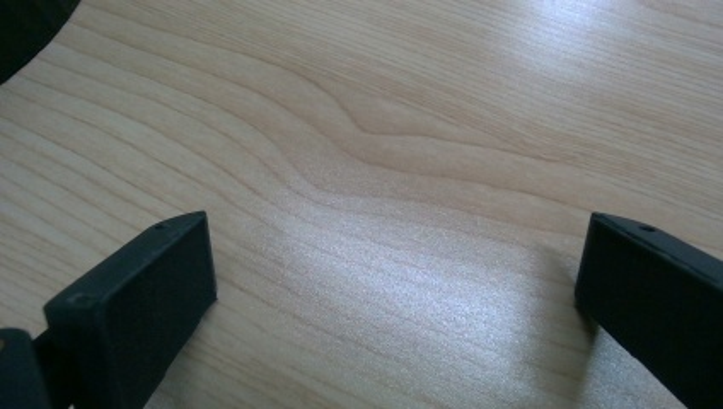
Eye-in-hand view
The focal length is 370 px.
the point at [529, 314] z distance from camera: 95 mm.
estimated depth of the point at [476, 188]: 111 mm.
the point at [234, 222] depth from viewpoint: 107 mm.
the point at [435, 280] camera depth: 99 mm.
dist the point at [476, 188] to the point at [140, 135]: 108 mm.
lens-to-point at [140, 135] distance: 120 mm.
